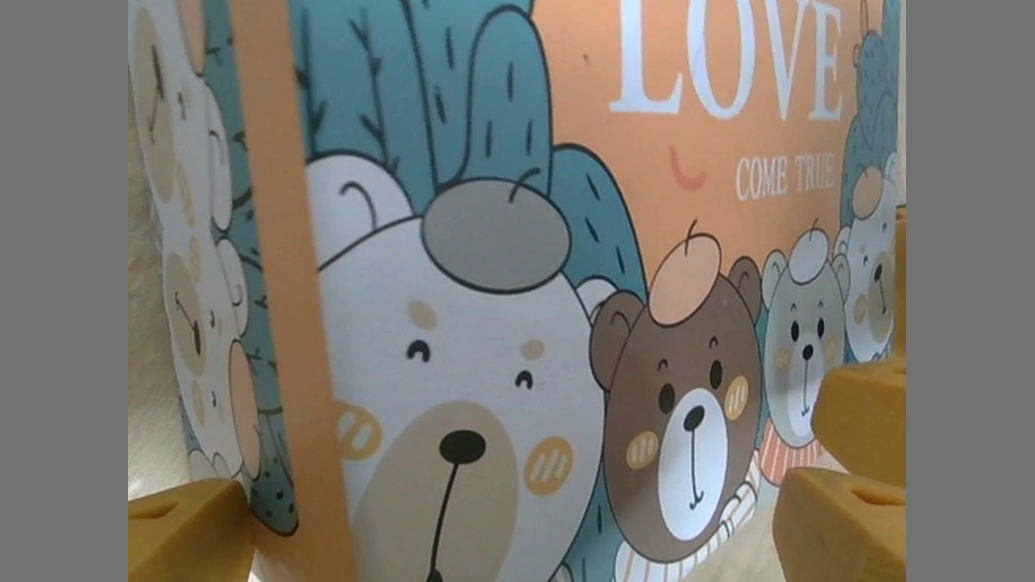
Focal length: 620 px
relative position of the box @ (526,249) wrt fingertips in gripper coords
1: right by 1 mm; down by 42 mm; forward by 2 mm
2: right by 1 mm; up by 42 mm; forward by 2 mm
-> 2
